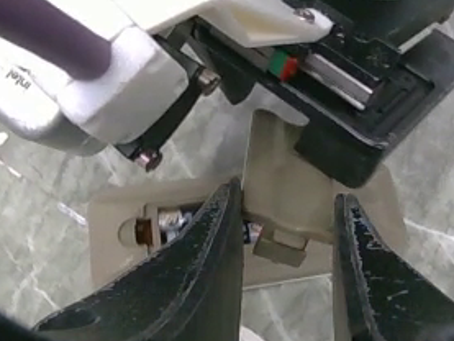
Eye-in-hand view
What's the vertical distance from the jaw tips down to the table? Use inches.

5.3

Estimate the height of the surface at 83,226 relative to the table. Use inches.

0.0

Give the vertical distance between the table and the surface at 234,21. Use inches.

6.6

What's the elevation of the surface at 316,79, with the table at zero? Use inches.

5.4

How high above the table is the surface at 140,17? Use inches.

6.9

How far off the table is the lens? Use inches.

10.7

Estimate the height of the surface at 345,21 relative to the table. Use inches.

5.7

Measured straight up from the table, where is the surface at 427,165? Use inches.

0.0

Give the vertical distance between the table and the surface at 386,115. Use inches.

5.2

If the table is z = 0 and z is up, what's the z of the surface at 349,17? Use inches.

5.7

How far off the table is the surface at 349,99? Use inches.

5.4

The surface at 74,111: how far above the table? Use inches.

6.7

